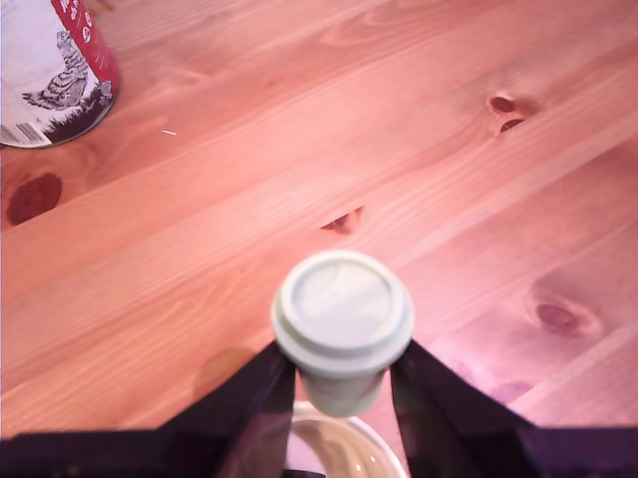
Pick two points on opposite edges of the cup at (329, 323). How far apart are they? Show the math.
Physical span ≈ 3.0 cm
Edges: (277, 291), (392, 363)
Span in the image = √((392 - 277)² + (363 - 291)²) = 136 px
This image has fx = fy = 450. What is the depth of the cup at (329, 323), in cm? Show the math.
Depth = focal length · physical span / span in the image = 450 · 3.0 / 136 = 9.9 cm
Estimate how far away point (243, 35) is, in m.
0.335
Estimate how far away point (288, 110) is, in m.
0.310
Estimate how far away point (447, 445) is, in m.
0.078
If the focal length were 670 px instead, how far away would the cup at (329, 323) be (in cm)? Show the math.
Depth = focal length · physical span / span in the image = 670 · 3.0 / 136 = 14.8 cm
